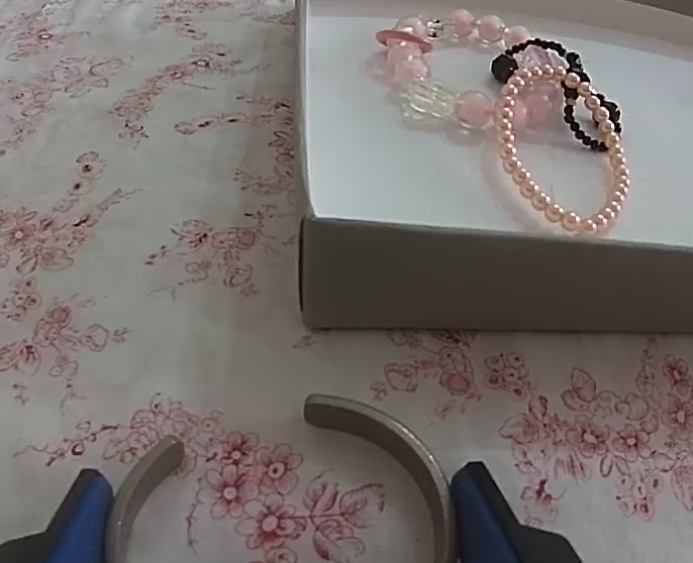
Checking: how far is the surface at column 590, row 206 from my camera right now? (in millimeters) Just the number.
191
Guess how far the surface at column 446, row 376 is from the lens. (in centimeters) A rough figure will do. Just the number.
14
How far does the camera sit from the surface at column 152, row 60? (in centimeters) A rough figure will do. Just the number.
24
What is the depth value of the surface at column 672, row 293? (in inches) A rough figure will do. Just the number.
6
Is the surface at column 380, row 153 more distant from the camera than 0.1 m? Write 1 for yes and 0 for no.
1
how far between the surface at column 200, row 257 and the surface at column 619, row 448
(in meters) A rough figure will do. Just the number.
0.12
